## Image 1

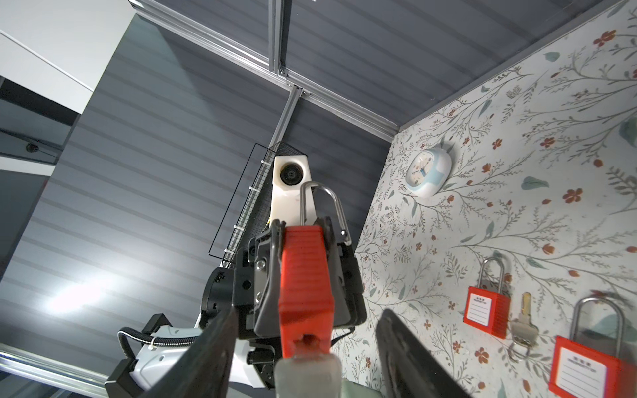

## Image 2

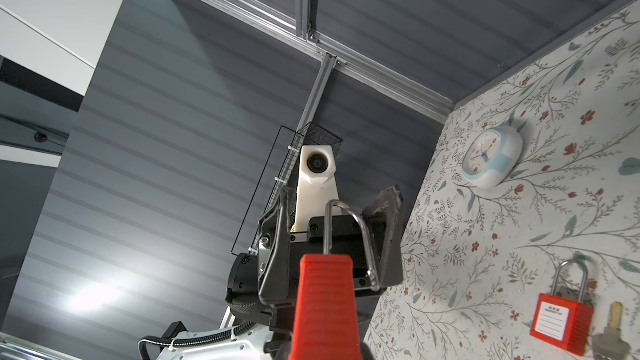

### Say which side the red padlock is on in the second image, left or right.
right

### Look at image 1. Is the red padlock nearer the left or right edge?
right

